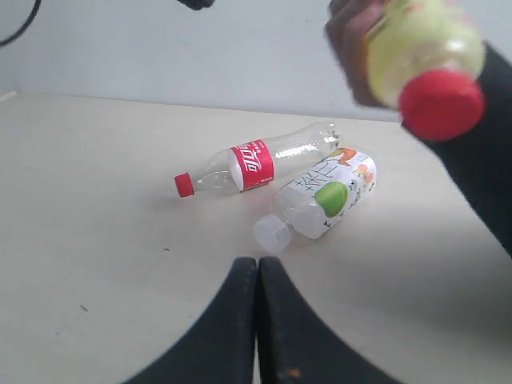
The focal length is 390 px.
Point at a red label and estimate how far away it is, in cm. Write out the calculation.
Pixel: (253, 155)
Opposite edges: (248, 143), (261, 184)
Size in the image = √((261 − 248)² + (184 − 143)²) = 43 px
Physical size ≈ 6.1 cm
Distance from the camera = focal length × physical size / size in the image = 390 × 6.1 / 43 = 55.3 cm
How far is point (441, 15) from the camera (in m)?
0.205
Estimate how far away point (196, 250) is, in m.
0.476
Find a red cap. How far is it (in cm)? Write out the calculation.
Pixel: (184, 182)
Opposite edges: (181, 175), (187, 196)
Size in the image = √((187 − 181)² + (196 − 175)²) = 22 px
Physical size ≈ 3.0 cm
Distance from the camera = focal length × physical size / size in the image = 390 × 3.0 / 22 = 53.2 cm
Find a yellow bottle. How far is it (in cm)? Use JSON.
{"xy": [426, 52], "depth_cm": 20.4}
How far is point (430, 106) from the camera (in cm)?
20.2
